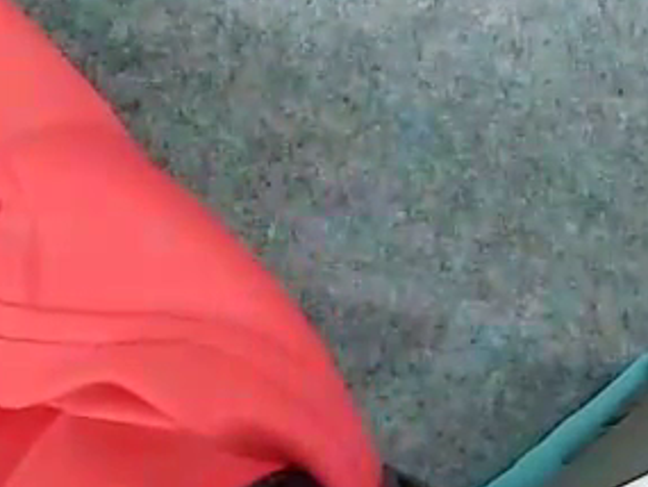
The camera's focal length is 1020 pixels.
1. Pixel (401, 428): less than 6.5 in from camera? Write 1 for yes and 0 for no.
0
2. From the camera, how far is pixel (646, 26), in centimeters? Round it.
It's about 32 cm away.
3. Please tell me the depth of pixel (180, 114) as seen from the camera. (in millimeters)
It's about 290 mm away.
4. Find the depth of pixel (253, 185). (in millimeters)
Approximately 294 mm.
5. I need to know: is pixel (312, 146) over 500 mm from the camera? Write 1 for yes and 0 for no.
0
